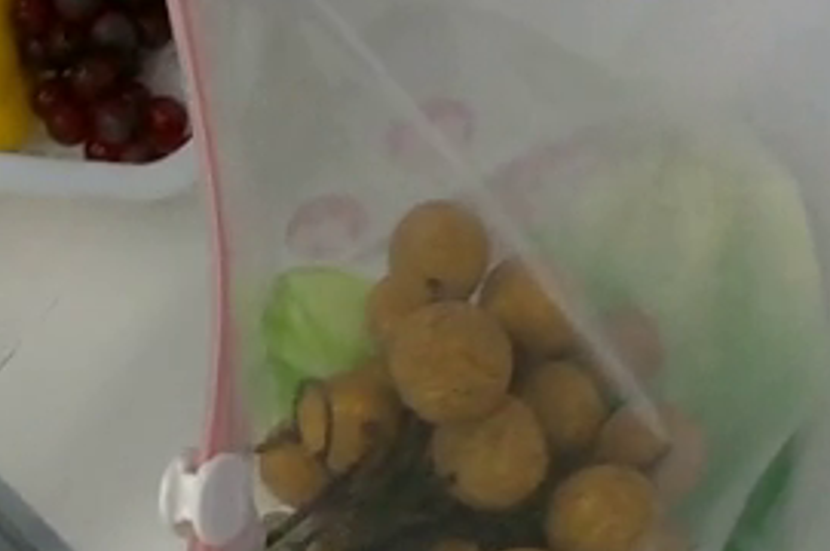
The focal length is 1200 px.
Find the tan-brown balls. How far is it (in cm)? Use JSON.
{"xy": [485, 454], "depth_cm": 24.6}
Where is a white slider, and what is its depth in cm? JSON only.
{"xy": [218, 500], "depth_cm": 20.0}
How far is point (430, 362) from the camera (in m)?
0.253
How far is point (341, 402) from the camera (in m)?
0.252
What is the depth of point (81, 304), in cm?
56.1
